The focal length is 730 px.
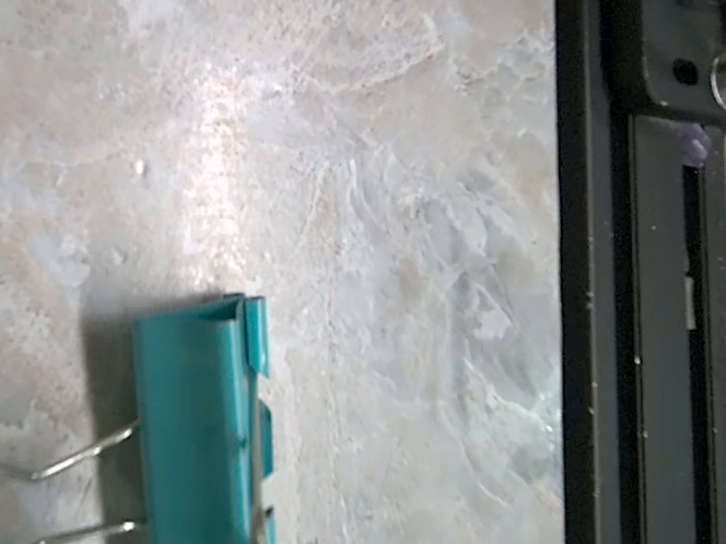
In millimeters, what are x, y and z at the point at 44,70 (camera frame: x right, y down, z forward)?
(-56, -33, 120)

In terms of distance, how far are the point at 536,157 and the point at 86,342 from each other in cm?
11.8

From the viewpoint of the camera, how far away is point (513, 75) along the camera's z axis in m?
0.186

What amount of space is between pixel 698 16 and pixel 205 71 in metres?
0.142

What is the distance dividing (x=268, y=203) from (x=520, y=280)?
0.232ft

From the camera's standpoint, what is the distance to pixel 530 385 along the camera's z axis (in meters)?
0.189

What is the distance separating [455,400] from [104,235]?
3.47 inches

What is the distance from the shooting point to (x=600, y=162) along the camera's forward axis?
0.201m

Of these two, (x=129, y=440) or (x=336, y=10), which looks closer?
(x=129, y=440)

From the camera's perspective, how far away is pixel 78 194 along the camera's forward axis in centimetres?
12.4

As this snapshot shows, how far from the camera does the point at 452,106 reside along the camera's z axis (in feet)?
0.572

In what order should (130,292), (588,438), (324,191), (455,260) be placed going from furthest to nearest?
(588,438) > (455,260) > (324,191) > (130,292)

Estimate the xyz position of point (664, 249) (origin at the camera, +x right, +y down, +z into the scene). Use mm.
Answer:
(80, -7, 214)

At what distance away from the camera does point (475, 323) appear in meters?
0.179

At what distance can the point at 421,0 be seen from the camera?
169 millimetres

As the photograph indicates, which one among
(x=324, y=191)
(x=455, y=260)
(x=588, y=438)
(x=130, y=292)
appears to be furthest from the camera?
(x=588, y=438)

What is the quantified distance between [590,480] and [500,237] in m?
0.062

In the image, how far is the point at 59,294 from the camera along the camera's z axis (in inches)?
4.84

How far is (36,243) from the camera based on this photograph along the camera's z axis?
121 millimetres

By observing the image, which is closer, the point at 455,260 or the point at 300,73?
the point at 300,73

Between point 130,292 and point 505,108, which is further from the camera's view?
point 505,108

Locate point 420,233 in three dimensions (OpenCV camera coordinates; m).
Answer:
(0.012, -0.009, 0.169)

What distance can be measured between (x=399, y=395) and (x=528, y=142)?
0.224 ft
